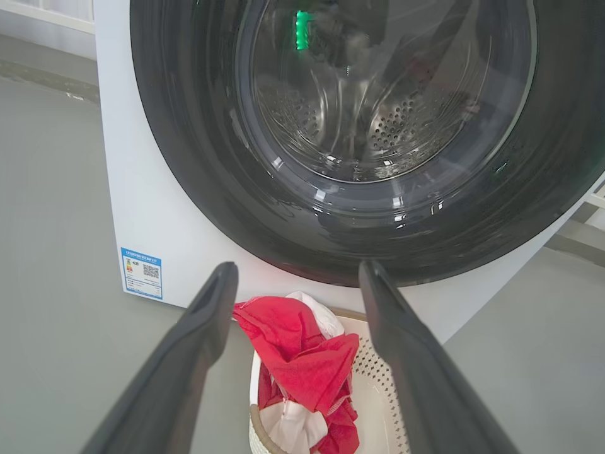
If I'm looking through this camera, how far away is pixel (133, 235)? [m] Answer: 0.464 meters
If I'm looking through this camera, how far away is pixel (37, 224)? [m] Answer: 0.616 meters
If I'm looking through this camera, how far away is pixel (138, 122)? [m] Answer: 0.356 meters
